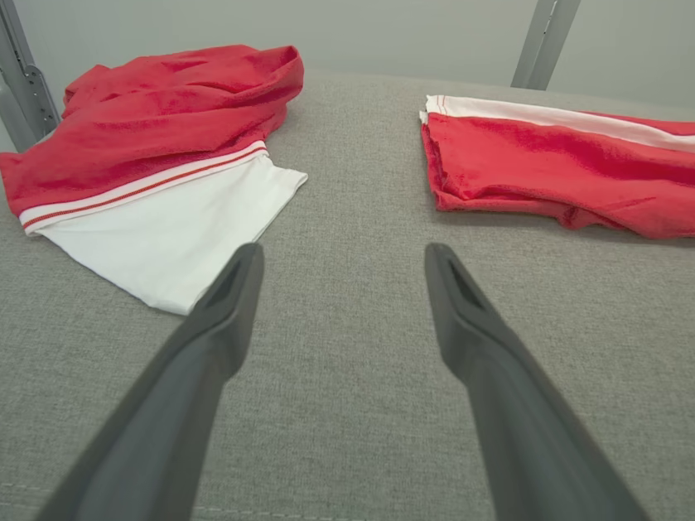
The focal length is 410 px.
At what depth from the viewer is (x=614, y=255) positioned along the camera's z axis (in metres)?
0.26

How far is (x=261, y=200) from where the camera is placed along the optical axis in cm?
26.8

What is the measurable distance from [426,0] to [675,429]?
2.422ft

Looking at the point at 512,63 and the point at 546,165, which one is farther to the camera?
the point at 512,63

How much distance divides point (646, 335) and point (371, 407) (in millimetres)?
159

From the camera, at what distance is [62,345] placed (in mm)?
197

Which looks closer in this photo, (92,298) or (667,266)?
(92,298)

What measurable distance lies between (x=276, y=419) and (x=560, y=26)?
84.7 cm

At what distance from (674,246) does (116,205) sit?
1.218 ft

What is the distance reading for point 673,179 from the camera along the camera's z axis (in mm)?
290

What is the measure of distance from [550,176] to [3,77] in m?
0.90

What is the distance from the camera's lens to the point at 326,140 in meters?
0.34

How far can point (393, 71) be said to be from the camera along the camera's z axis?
781mm

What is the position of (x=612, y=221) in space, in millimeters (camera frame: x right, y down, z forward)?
(172, -25, 266)

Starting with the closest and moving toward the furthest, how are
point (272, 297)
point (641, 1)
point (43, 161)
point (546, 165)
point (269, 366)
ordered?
point (269, 366) → point (272, 297) → point (43, 161) → point (546, 165) → point (641, 1)

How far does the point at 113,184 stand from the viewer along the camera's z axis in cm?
26.6

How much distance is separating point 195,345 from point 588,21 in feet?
3.01

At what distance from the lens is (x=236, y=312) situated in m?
0.08

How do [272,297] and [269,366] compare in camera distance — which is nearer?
[269,366]

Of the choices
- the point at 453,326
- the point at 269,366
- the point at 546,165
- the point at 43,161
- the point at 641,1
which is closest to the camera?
the point at 453,326

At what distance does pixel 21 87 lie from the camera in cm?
72.2

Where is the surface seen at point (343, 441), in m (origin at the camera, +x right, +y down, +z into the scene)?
(-0.002, 0.082, 0.187)

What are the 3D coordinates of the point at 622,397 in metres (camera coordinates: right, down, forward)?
(0.137, 0.068, 0.207)
